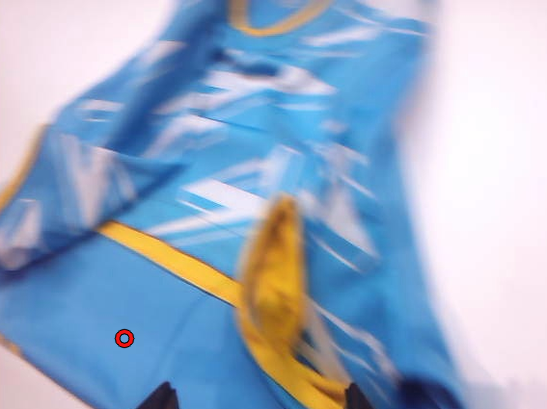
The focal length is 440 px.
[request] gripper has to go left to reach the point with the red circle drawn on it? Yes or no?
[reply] Yes.
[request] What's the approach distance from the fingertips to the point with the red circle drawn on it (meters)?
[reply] 0.167 meters.
